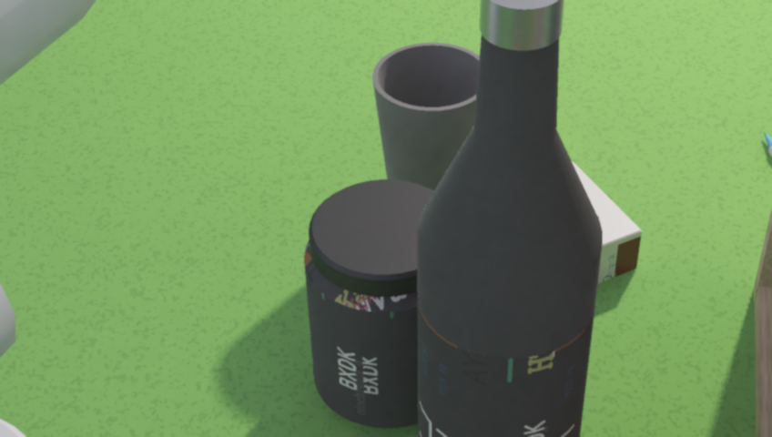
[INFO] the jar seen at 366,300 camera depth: 645 millimetres
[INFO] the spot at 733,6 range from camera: 1015 millimetres
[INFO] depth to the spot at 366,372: 674 millimetres
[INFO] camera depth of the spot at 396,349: 661 millimetres
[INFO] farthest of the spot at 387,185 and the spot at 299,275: the spot at 299,275
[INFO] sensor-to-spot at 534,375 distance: 549 millimetres
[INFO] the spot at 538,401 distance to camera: 561 millimetres
